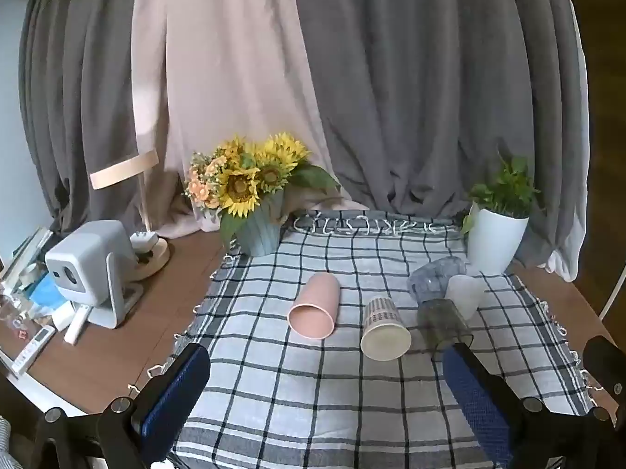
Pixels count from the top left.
To crop the lamp at (153,252) out of the photo while keeping the white cup at (387,339), which edge should you trim from: bottom or top?
=> Top.
Cutting away the image from the top down, is the white cup at (387,339) gone before the lamp at (153,252)?
=> No.
If a curtain were drawn across the photo starting from the right edge, would the lamp at (153,252) be hidden before the centre is?
=> No.
To make the white cup at (387,339) as far from the camera as the lamp at (153,252), which way would the white cup at (387,339) need to move, away from the camera or toward the camera?
=> Away from the camera.
If the camera were centred on the white cup at (387,339) and should pan to centre the lamp at (153,252), which pan direction would be an error, left or right?
=> Right.
If a depth image from this camera shows near things brighter, would the lamp at (153,252) appear brighter than the white cup at (387,339)?
=> No.
